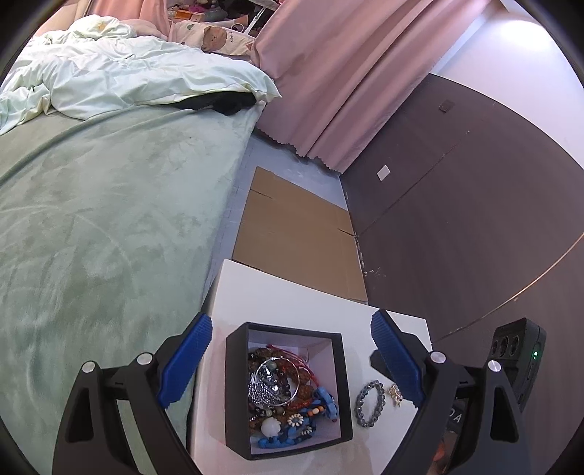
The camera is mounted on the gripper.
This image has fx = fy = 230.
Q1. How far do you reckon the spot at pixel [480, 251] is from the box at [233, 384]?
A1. about 87.0 cm

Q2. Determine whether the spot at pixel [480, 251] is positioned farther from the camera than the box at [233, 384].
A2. yep

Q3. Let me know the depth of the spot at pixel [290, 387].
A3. about 20.2 cm

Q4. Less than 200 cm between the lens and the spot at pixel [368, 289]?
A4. yep

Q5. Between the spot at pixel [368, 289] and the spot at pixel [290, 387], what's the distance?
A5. about 98.0 cm

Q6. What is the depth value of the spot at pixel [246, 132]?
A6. about 51.7 cm

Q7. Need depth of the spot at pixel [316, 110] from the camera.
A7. about 127.1 cm

